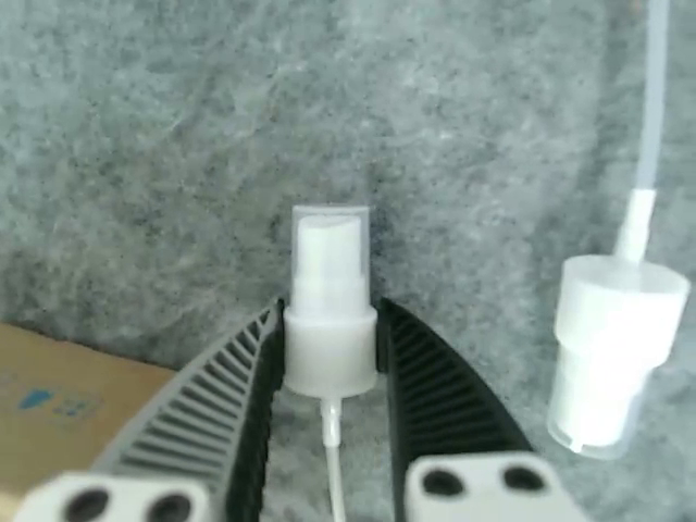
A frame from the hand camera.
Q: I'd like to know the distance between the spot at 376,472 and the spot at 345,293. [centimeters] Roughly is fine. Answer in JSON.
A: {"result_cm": 6}
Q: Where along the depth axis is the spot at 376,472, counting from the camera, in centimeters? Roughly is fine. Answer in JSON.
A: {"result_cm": 14}
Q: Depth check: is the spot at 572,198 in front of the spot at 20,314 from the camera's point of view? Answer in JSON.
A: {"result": true}
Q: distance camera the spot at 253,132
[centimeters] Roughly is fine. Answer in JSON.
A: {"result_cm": 12}
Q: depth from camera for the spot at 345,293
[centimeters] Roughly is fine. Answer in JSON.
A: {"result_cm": 11}
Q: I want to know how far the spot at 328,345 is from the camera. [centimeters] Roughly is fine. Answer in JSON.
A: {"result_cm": 11}
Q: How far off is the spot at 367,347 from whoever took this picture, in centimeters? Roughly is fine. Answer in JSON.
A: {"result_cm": 12}
